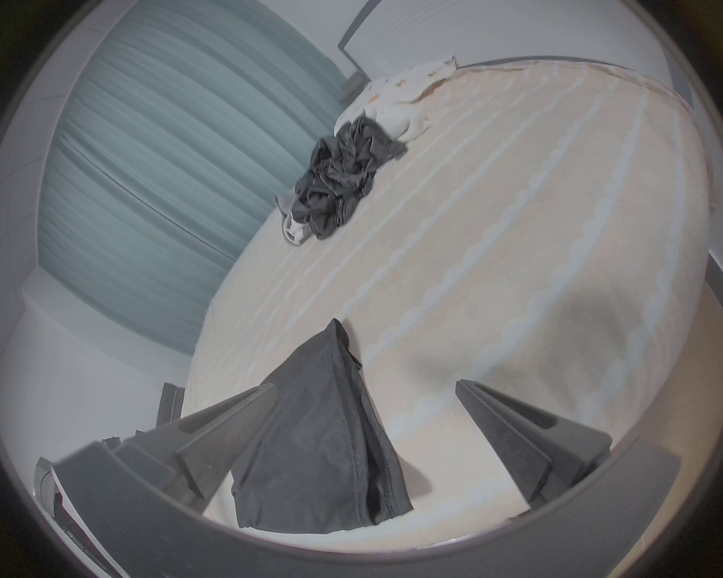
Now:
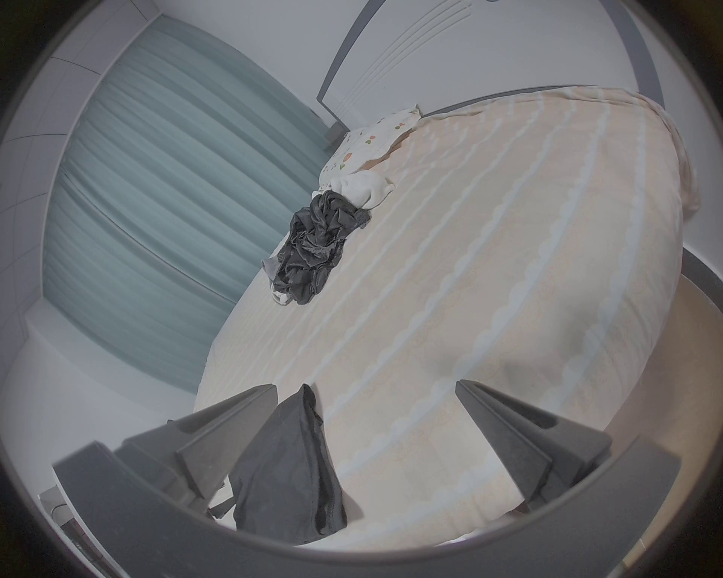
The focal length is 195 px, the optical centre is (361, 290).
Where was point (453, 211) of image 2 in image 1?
[514, 138]
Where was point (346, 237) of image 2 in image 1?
[377, 169]
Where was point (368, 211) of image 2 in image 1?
[404, 144]
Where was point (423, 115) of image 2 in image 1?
[458, 67]
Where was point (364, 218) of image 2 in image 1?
[400, 150]
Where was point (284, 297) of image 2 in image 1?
[299, 234]
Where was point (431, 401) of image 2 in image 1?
[532, 321]
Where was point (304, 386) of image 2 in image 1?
[334, 321]
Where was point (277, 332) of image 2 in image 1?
[289, 273]
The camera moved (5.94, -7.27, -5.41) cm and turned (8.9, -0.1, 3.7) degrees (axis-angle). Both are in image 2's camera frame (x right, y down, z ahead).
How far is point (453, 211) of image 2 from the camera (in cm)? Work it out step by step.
Same point in image 1: (514, 138)
Lens distortion: too large to triangulate
Depth by eye ≈ 26.6 cm
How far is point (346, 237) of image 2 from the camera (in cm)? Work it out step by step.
Same point in image 1: (377, 169)
Lens distortion: too large to triangulate
Depth by eye ≈ 49.2 cm
